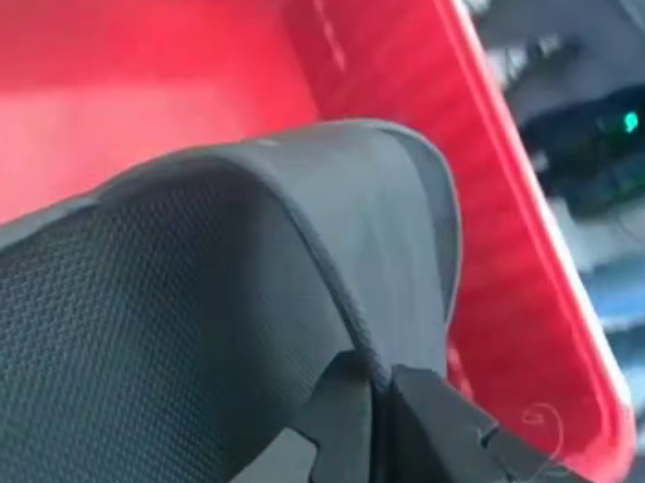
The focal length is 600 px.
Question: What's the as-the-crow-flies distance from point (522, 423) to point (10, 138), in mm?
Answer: Close to 491 millimeters.

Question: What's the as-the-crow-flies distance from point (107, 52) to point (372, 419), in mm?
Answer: Close to 556 millimeters.

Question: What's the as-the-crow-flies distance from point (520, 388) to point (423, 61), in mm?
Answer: Close to 300 millimeters.

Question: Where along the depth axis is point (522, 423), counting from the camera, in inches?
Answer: I'd estimate 20.1 inches.

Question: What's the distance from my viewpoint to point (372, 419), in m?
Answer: 0.079 meters from the camera.

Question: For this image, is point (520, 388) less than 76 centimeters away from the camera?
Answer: yep

